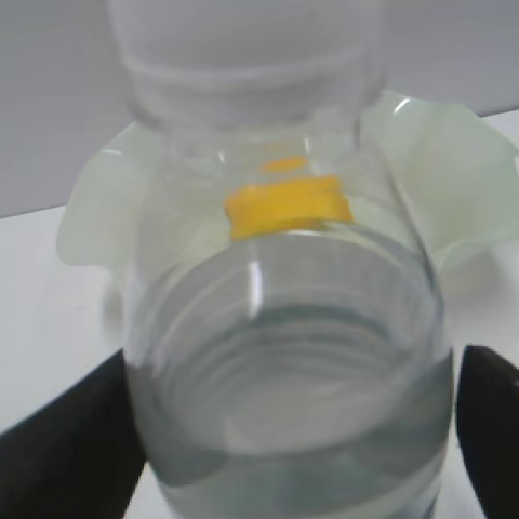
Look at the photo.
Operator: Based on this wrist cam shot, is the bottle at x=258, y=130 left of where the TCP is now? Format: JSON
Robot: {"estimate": true}
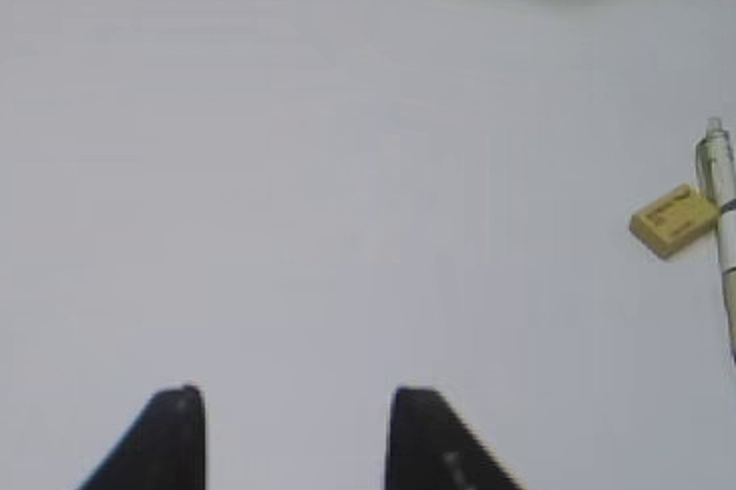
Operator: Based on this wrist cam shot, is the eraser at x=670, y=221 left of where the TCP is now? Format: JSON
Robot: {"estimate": false}
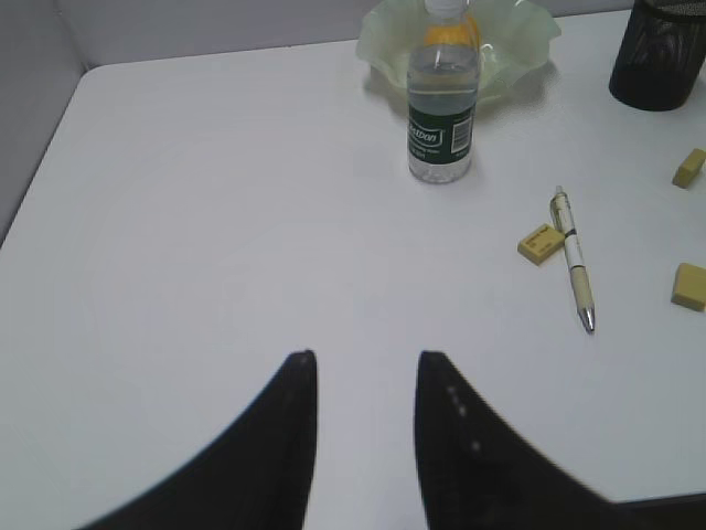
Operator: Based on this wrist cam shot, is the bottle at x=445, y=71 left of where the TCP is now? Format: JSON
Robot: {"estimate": false}
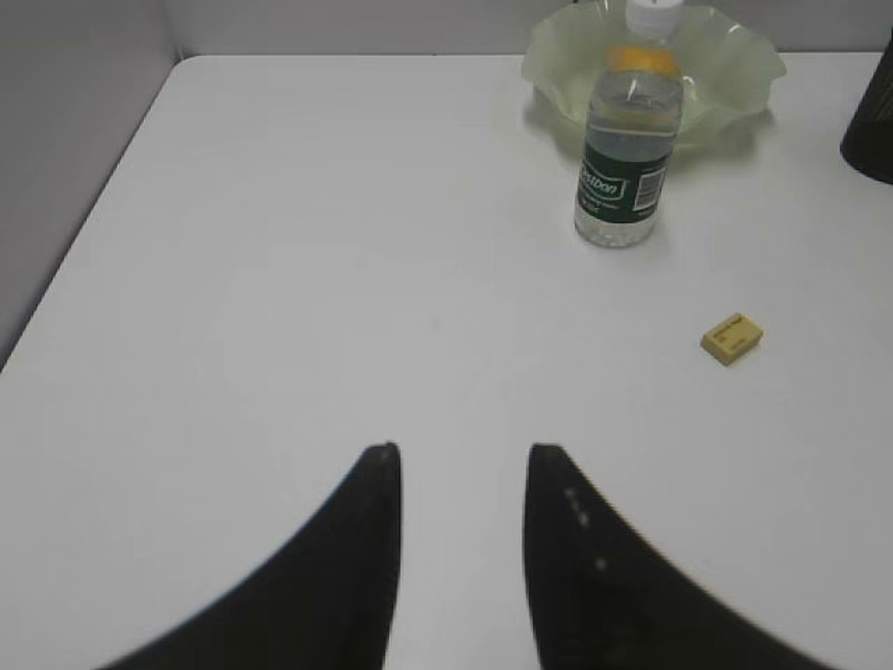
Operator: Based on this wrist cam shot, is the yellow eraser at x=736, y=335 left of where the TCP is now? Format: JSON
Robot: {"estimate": false}
